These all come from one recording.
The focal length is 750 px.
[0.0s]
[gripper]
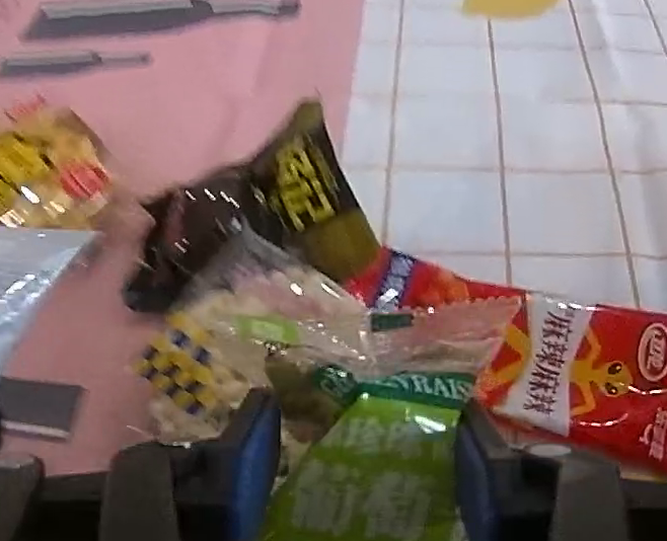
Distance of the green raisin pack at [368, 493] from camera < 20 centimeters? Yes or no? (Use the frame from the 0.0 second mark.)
Yes
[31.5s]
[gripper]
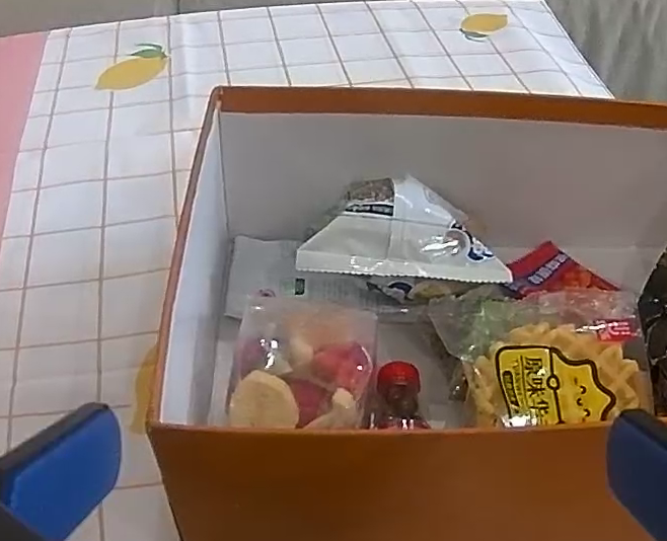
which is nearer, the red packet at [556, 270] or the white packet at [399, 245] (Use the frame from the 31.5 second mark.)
Of the red packet at [556, 270] and the white packet at [399, 245], the shallower in depth is the white packet.
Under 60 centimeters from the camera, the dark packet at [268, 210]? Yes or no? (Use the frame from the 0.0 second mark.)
Yes
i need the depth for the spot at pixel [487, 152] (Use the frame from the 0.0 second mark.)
From the lens, the spot at pixel [487, 152] is about 32.3 centimeters away.
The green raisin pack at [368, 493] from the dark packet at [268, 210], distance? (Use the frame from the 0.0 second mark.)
The distance from the green raisin pack at [368, 493] to the dark packet at [268, 210] is 16.5 centimeters.
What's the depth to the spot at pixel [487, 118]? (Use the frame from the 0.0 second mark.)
Measured from the camera, the spot at pixel [487, 118] is 33.6 centimeters away.
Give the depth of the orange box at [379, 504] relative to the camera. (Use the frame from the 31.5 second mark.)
From where the picture was taken, the orange box at [379, 504] is about 26.8 centimeters away.
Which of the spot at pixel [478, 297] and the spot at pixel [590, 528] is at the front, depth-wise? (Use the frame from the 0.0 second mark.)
Between the spot at pixel [478, 297] and the spot at pixel [590, 528], the one closer to the camera is the spot at pixel [590, 528].
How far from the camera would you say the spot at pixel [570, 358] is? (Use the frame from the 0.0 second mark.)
The distance between the lens and the spot at pixel [570, 358] is 24.3 centimeters.
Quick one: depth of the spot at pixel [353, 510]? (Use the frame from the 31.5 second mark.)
The camera depth at the spot at pixel [353, 510] is 27.0 centimeters.
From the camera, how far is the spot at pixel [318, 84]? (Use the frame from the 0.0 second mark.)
The spot at pixel [318, 84] lies at roughly 36.1 centimeters from the camera.
